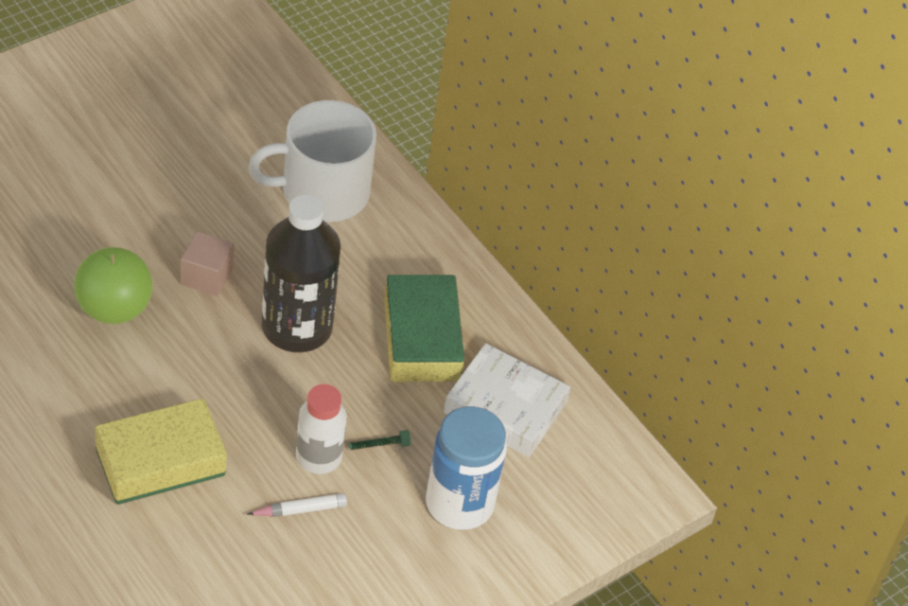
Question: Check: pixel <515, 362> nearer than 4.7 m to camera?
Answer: Yep

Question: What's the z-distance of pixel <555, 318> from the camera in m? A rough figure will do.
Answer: Approximately 2.8 m

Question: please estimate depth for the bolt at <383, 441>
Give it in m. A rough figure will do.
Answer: Approximately 2.0 m

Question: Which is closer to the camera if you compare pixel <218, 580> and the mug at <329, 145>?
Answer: Pixel <218, 580>

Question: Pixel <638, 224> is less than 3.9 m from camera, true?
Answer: Yep

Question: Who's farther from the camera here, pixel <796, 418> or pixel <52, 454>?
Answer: Pixel <796, 418>

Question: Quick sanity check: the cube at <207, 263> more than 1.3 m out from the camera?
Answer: Yep

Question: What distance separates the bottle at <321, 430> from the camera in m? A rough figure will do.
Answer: Approximately 1.9 m

